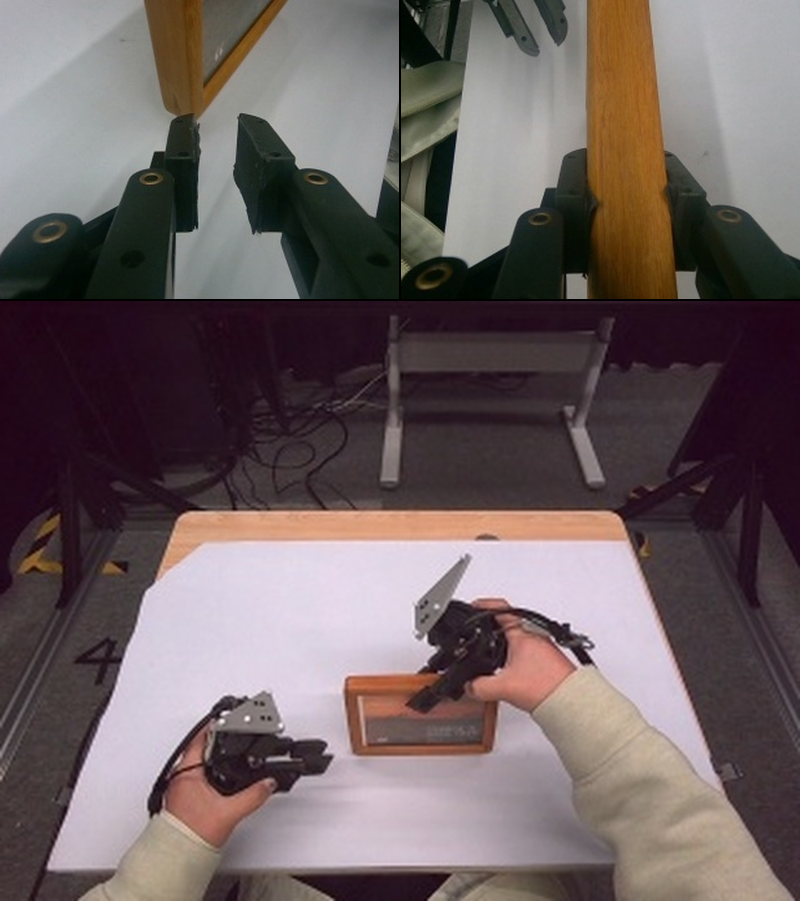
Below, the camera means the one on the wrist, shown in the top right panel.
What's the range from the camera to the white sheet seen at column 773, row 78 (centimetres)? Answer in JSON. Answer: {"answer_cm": 20.5}
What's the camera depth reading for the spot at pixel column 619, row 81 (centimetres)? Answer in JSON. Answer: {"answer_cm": 9.2}
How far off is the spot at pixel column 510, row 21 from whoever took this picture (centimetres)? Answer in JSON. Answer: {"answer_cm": 17.6}
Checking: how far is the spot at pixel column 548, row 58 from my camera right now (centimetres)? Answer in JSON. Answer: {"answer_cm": 24.6}
